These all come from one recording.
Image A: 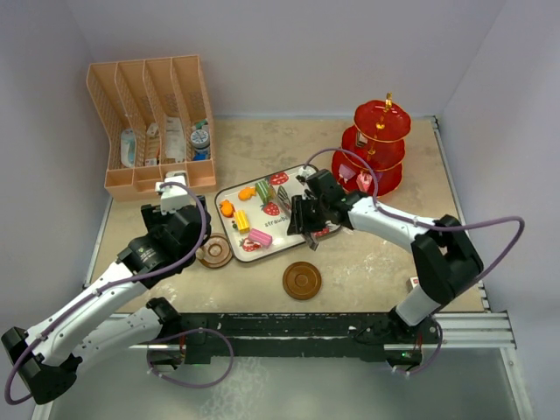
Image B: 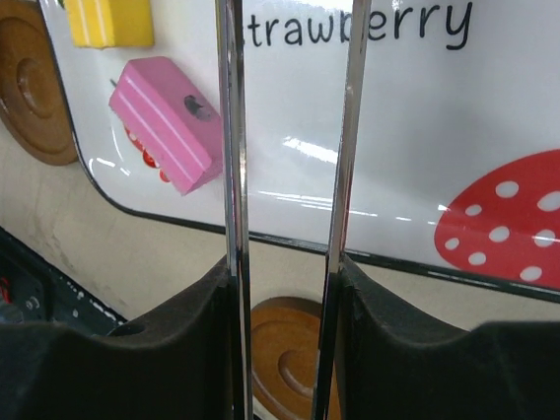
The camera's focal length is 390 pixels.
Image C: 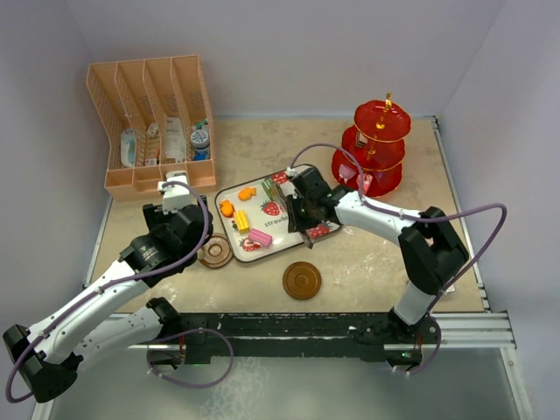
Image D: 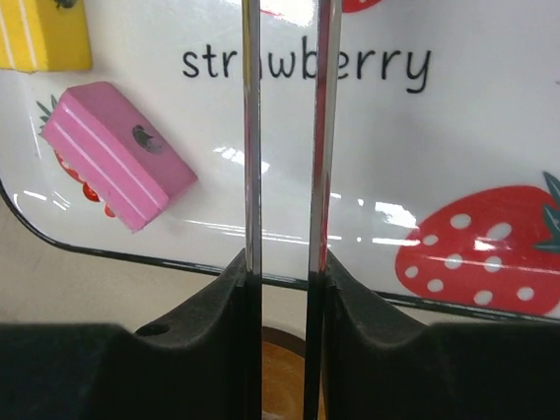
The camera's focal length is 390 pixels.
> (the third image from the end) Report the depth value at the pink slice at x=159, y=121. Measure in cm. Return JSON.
{"value_cm": 19.5}
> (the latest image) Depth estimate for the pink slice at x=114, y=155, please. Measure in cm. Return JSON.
{"value_cm": 17.6}
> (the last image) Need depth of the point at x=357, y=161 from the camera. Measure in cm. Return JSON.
{"value_cm": 17.2}
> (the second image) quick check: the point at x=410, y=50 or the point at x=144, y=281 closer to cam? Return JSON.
{"value": "point at x=410, y=50"}
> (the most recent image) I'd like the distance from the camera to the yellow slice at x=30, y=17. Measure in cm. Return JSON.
{"value_cm": 16.2}
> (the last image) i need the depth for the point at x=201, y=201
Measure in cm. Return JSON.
{"value_cm": 20.5}
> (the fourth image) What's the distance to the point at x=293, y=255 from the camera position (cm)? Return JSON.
{"value_cm": 19.6}
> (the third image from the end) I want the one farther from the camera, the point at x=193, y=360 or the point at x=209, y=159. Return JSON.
{"value": "point at x=209, y=159"}
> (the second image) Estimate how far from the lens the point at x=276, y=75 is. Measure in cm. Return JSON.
{"value_cm": 18.6}
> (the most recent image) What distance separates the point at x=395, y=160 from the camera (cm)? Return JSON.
{"value_cm": 16.7}
